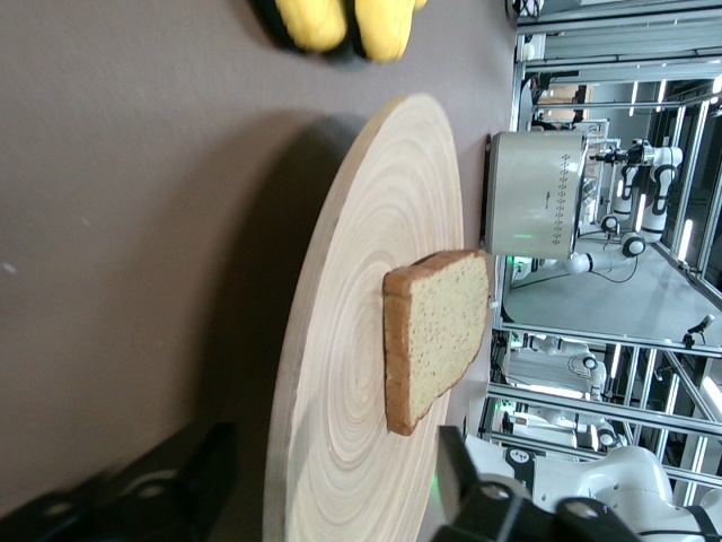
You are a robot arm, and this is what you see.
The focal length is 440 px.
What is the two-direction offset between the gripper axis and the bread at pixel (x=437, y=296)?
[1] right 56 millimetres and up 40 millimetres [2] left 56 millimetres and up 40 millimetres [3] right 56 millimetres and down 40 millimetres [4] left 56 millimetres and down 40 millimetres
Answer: [1]
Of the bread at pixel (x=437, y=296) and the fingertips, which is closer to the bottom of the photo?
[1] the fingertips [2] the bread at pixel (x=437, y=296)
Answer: [1]
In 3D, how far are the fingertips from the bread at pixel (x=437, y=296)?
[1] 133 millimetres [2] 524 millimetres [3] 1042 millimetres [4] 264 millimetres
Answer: [1]
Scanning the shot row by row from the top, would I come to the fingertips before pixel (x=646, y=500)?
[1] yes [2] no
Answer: [1]
